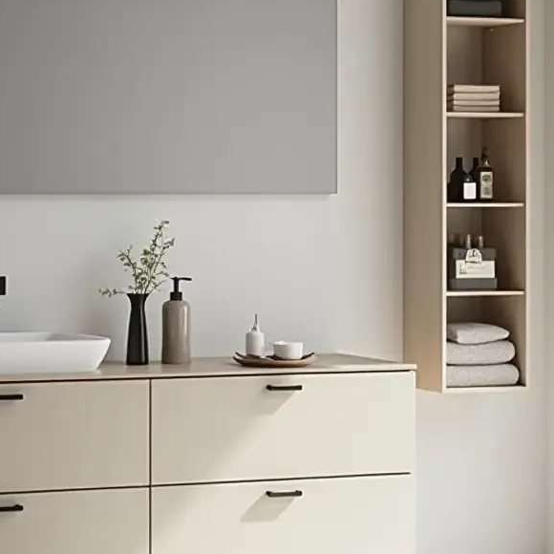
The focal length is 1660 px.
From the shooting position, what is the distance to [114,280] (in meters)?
4.86

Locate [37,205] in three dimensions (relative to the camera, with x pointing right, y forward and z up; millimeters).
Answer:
(-689, 4771, 205)

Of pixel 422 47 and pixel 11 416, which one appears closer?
pixel 11 416

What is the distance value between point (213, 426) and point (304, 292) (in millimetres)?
744

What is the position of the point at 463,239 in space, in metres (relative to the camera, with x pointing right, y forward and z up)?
(0.58, 5.24, 0.12)

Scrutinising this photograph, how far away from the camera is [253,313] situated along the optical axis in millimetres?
5040

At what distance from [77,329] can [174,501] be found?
25.7 inches

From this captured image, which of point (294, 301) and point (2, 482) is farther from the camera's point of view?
point (294, 301)

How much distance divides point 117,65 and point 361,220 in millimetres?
921

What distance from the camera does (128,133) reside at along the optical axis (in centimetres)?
484

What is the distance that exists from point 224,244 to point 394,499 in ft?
3.02

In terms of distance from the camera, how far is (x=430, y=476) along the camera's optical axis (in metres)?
5.28

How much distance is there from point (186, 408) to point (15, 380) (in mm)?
481

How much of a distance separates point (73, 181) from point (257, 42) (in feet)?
2.35

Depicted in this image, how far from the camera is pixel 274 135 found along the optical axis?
503 cm

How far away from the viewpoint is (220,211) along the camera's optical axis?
5.00 metres

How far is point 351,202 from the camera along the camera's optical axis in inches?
203

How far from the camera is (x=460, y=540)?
5337 millimetres

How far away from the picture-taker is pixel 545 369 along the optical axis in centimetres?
542

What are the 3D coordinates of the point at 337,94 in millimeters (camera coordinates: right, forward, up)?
(186, 5133, 563)

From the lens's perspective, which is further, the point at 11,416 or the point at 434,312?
the point at 434,312
